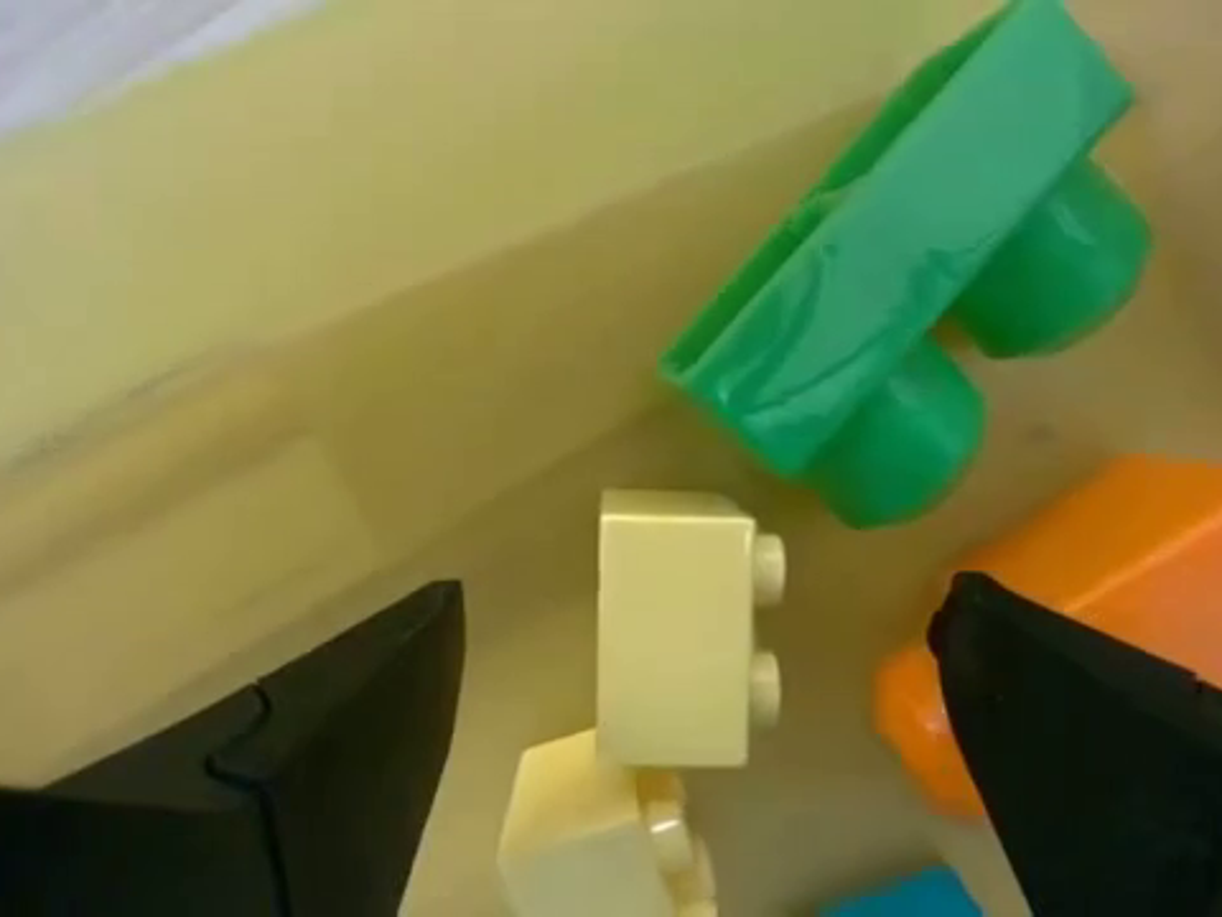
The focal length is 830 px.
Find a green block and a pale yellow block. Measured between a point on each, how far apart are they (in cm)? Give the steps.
Green block: pixel (963, 220), depth ≈ 9.7 cm
Pale yellow block: pixel (693, 569), depth ≈ 10.2 cm
Difference across the image ≈ 5.2 cm
Depth difference = 10.2 − 9.7 = 0.5 cm
Total distance = √(difference across the image² + depth difference²) = √(5.2² + 0.5²) = 5.2 cm
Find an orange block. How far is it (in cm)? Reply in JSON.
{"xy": [1172, 556], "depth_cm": 10.3}
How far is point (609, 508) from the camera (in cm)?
11.0
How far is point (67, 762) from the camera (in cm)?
13.8
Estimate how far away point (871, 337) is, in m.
0.10
